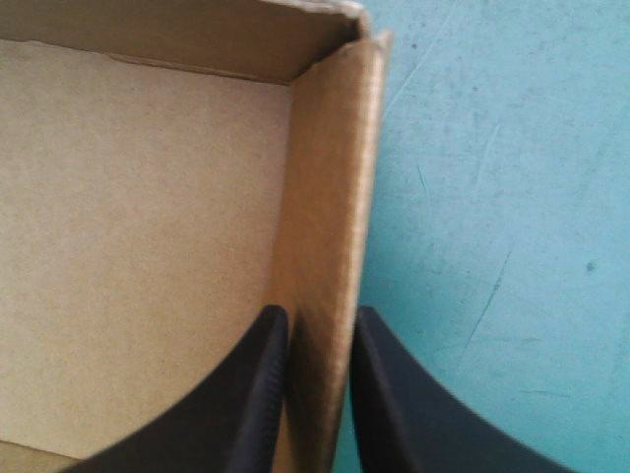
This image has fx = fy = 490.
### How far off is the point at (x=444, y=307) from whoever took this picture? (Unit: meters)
About 0.204 m from the camera.

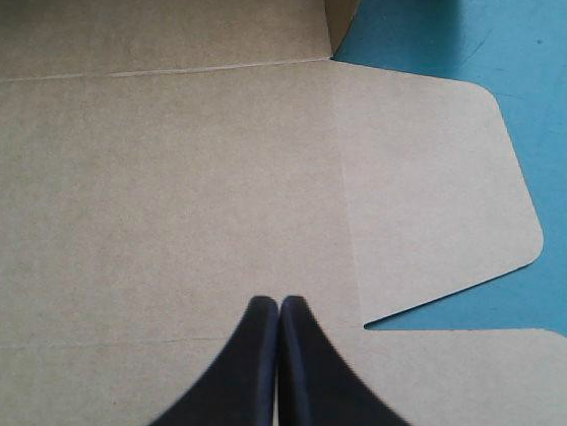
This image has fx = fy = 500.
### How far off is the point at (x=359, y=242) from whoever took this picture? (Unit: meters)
About 0.264 m from the camera.

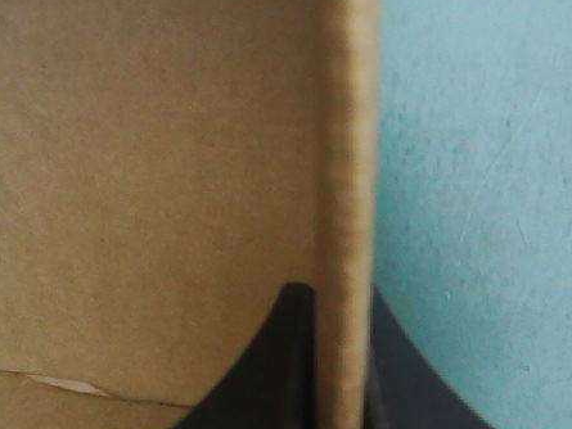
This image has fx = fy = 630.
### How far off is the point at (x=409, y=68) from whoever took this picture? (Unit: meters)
About 0.327 m from the camera.

